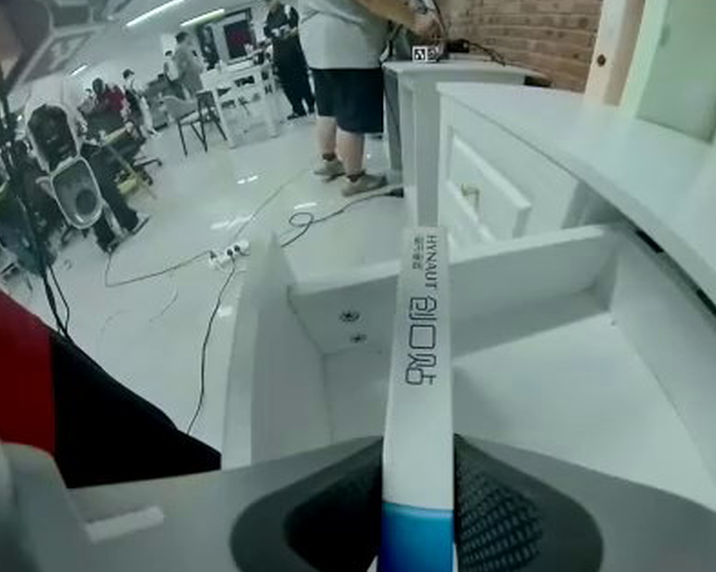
What is the distance between the camera and pixel (x=666, y=240) in inches? Digits only.
=> 4.0
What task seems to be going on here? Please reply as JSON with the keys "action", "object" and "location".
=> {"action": "putting in or taking out", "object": "slim white and blue box", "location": "open white drawer"}
Work out how far the open drawer at (x=606, y=396) is from the camera's viewpoint. [inches] Digits only.
=> 6.0
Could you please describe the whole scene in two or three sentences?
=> A gripper holds a slim white and blue box above an open white drawer. Behind it is a bright room with a shiny white floor, trailing cables, and several people standing or sitting near tables and chairs. A brick wall and white furniture are on the right.
Report the depth value at pixel (x=566, y=84). [inches] Digits only.
=> 28.5
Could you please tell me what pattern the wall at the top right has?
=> A brick pattern
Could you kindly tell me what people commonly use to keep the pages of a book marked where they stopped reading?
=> A bookmark
